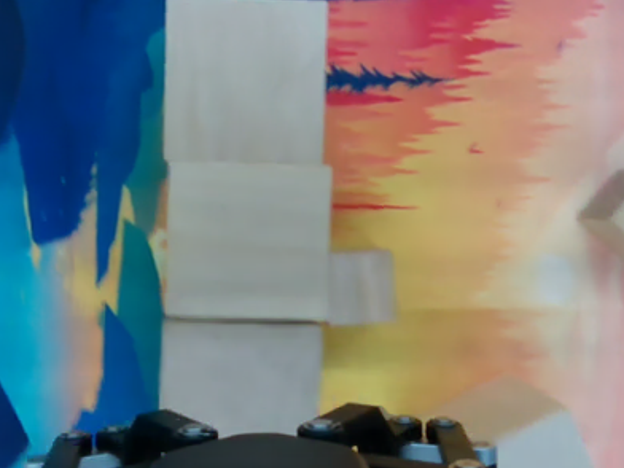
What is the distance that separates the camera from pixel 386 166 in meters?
0.329

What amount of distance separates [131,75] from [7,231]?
8.7 cm

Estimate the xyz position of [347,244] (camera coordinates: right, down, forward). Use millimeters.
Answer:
(16, 5, 328)

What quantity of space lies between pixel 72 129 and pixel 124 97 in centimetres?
2.7

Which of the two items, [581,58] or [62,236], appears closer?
[62,236]

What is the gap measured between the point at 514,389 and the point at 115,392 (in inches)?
6.91

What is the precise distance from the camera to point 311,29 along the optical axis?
0.263m

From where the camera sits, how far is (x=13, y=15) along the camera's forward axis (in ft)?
0.993

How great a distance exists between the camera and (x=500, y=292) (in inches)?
13.34

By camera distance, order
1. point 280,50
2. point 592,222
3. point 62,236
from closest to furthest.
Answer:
1. point 280,50
2. point 62,236
3. point 592,222

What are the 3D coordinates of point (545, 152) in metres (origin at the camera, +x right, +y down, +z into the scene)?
(0.106, -0.038, 0.339)

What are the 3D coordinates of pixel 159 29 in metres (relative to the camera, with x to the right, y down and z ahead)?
(-0.067, -0.090, 0.311)

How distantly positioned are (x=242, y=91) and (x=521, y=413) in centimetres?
16.7

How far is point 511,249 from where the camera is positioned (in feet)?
1.111

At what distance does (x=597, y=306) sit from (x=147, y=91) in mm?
229

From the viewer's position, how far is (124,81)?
0.311 m

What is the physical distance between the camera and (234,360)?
0.866 ft

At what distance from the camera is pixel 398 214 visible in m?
0.331

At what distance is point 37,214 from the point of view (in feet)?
1.011

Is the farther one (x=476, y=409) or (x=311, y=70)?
(x=476, y=409)

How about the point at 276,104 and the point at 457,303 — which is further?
the point at 457,303

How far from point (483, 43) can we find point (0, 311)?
9.69 inches

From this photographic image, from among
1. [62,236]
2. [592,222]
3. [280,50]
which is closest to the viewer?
[280,50]
